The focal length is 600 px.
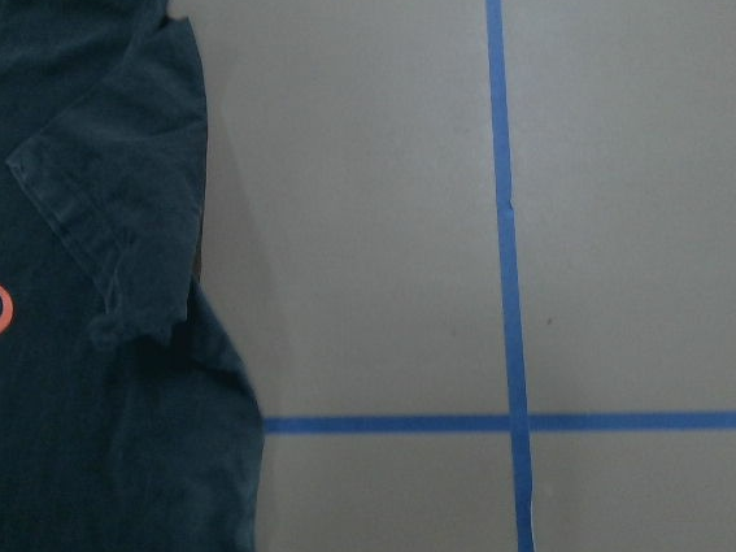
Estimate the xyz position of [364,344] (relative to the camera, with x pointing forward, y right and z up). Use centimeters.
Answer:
(35.3, -0.2, -4.0)

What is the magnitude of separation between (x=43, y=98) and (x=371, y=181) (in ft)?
0.806

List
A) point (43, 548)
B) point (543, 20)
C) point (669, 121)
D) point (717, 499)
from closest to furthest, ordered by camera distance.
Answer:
point (717, 499) < point (43, 548) < point (669, 121) < point (543, 20)

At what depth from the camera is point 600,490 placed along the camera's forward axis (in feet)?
1.040

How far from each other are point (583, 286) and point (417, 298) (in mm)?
97

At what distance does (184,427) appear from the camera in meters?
0.348

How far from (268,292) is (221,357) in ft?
0.159

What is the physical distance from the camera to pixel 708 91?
37.3 centimetres

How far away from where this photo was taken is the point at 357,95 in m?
0.400

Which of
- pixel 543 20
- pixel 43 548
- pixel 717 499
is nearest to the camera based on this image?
pixel 717 499

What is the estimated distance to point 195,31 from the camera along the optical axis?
1.418ft

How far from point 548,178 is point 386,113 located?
11.3cm

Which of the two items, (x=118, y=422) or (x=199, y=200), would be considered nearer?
(x=118, y=422)

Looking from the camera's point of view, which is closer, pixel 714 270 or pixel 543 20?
pixel 714 270

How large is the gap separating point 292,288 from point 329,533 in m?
0.140

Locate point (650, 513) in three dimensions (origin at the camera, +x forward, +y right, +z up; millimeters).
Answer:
(311, 147, -124)

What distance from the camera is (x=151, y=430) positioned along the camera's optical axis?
1.152 ft

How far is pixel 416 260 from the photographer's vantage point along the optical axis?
36.3 centimetres

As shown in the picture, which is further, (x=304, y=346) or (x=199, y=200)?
(x=199, y=200)

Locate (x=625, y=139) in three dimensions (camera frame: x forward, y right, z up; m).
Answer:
(0.370, 0.159, 0.085)

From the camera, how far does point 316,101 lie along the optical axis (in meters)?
0.403

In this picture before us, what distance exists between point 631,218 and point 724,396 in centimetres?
11.1

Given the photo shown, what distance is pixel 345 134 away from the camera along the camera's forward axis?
15.47 inches
